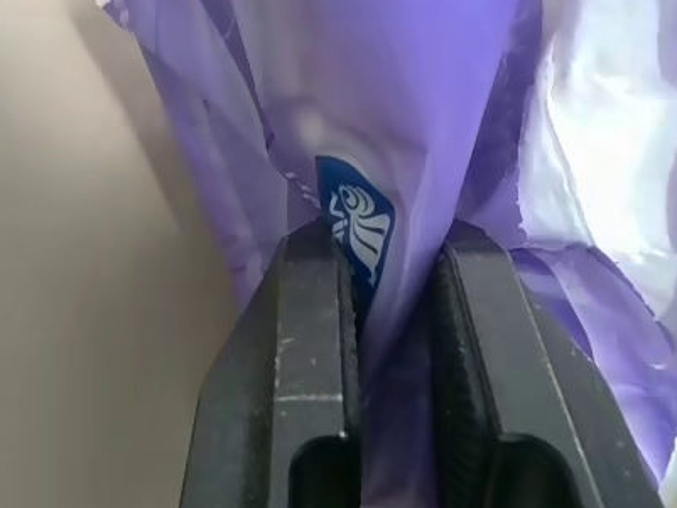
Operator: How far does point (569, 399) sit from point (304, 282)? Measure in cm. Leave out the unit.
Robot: 2.9
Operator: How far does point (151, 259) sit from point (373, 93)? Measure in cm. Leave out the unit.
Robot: 4.9
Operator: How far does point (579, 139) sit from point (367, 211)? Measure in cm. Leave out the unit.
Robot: 4.2
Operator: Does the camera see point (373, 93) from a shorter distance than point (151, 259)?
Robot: yes
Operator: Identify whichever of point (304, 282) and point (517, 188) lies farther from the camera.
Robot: point (517, 188)
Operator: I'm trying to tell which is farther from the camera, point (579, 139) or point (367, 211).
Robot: point (579, 139)
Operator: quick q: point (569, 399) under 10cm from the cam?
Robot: yes
